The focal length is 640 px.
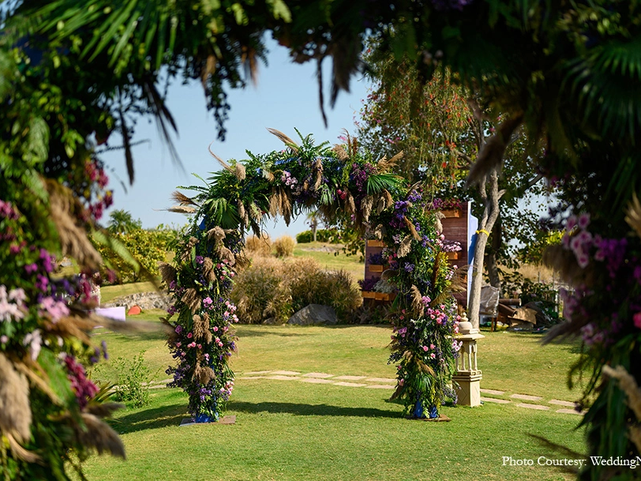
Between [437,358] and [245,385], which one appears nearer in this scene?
[437,358]

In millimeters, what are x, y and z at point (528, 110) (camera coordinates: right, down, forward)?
(826, -517, 2508)

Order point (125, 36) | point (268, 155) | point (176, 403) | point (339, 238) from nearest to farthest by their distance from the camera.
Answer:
point (125, 36), point (268, 155), point (176, 403), point (339, 238)

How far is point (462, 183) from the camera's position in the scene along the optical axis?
1749 centimetres

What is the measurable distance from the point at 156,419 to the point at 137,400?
1.16 metres

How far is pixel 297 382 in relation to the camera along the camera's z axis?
32.7ft

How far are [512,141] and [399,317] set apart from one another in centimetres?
863

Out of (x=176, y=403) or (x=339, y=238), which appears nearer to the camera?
(x=176, y=403)

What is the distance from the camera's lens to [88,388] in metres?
2.57

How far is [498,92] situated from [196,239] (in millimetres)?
5350

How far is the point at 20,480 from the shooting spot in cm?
242

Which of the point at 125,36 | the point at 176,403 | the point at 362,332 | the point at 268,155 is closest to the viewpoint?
the point at 125,36

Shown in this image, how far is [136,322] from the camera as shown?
2.49m

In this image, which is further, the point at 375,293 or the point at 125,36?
the point at 375,293

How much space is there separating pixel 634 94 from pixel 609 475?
148 cm

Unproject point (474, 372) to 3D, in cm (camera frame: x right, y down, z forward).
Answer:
(203, 174, 835)

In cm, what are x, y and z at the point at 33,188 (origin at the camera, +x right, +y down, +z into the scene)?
(-104, -19, 232)

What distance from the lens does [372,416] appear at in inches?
305

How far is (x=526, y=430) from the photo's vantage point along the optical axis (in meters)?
6.80

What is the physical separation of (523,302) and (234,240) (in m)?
12.0

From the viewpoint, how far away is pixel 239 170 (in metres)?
7.35

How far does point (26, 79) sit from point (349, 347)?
11.1 meters

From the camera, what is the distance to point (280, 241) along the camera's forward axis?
960 inches
